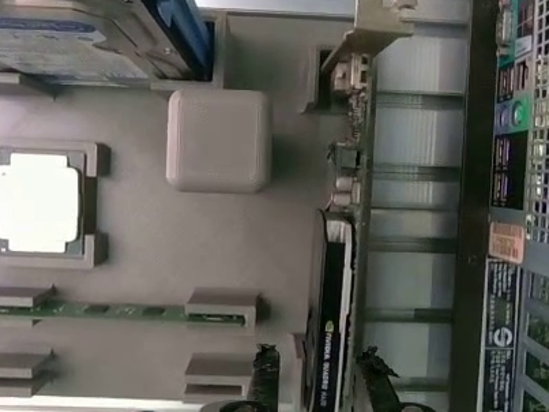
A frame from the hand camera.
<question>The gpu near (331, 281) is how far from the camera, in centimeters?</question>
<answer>Measured from the camera, the gpu near (331, 281) is 21.5 cm away.</answer>
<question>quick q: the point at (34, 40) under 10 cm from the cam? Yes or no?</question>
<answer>No.</answer>
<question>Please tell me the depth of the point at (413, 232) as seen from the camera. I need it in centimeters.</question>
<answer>The camera sees the point at (413, 232) at a depth of 29.7 cm.</answer>
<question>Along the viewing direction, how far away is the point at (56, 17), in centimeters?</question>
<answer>The estimated depth of the point at (56, 17) from the camera is 16.5 cm.</answer>
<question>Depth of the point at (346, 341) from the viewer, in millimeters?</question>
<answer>Looking through the camera, the point at (346, 341) is about 217 mm away.</answer>
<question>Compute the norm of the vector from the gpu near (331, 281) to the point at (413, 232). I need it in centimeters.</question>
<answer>The distance of the gpu near (331, 281) from the point at (413, 232) is about 9.9 cm.</answer>
